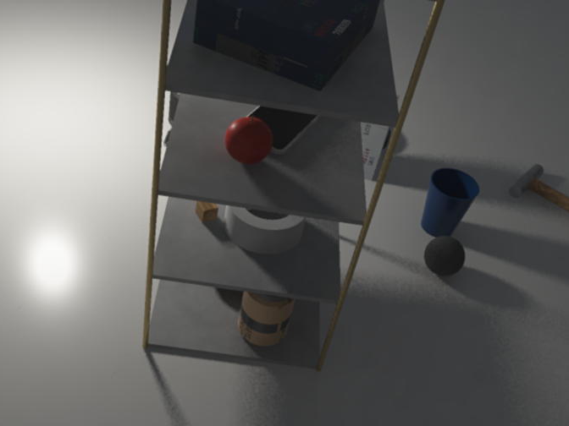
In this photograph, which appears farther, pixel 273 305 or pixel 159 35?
pixel 159 35

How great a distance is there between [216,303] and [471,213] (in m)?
0.56

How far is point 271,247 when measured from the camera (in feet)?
3.37

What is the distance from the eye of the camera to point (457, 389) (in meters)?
1.11

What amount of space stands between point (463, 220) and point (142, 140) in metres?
0.63

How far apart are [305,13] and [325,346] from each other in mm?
475

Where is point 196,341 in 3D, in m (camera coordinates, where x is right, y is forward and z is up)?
(-0.129, 1.088, -0.189)

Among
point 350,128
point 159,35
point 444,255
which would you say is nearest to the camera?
point 350,128

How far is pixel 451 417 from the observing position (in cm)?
107.3

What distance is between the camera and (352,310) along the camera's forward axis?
46.95 inches

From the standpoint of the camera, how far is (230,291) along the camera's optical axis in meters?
1.17

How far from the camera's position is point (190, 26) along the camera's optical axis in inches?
34.37

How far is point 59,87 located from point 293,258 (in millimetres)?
741

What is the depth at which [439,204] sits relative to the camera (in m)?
1.30

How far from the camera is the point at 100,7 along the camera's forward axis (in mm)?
1776

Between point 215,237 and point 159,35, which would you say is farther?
point 159,35

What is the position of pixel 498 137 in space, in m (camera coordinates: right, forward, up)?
(0.475, 1.642, 0.168)
